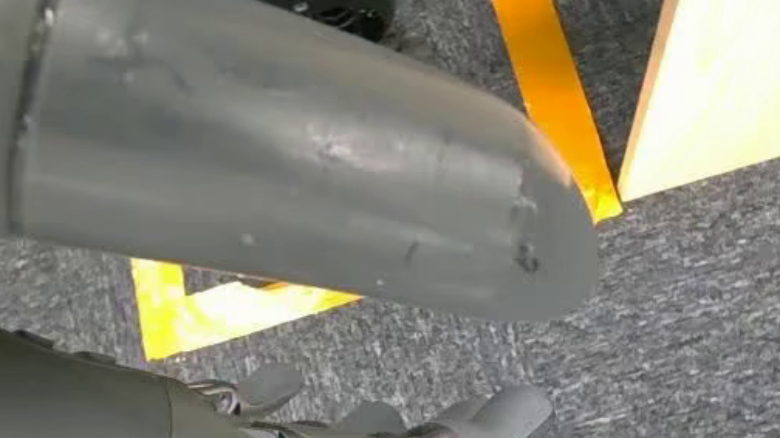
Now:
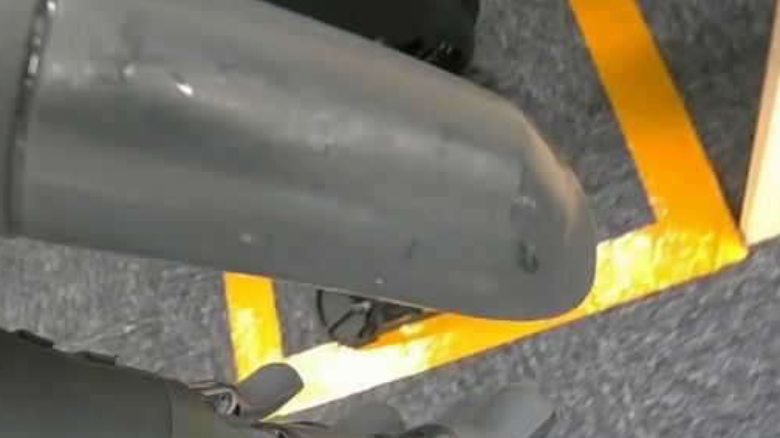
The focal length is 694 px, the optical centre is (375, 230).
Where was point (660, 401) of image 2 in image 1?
[538, 340]
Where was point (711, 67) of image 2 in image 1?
[603, 33]
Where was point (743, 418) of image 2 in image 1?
[608, 356]
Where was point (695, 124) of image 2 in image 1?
[585, 87]
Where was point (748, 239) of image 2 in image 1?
[623, 197]
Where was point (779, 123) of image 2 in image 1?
[658, 101]
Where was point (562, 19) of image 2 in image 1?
out of view
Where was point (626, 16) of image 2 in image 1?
out of view
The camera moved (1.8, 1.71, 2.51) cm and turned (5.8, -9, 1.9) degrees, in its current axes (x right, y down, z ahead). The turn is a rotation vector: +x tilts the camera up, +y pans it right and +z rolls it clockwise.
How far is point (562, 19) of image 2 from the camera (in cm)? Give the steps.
Match in image 1: out of view, so can't triangulate
Depth by eye ≈ 84.3 cm
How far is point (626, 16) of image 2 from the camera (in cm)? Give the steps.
Match in image 1: out of view, so can't triangulate
Depth by eye ≈ 81.0 cm
